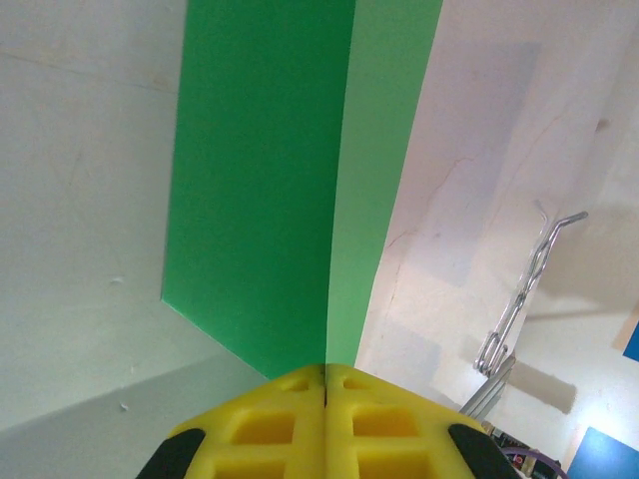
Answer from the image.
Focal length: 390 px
line length the surface at (92, 244) to the surface at (422, 240) = 0.159 m
line length the surface at (132, 34) to the surface at (71, 346) = 0.065 m
line length the surface at (57, 246) to the surface at (549, 425) = 0.763 m
depth to the surface at (132, 34) = 0.073 m
depth difference (the surface at (422, 240) farther than the surface at (57, 246)) = 0.128 m
further back: the surface at (517, 426) or the surface at (92, 244) = the surface at (517, 426)
measured depth of the surface at (71, 346) = 0.084 m
camera-to-surface at (549, 425) distance = 0.633 m
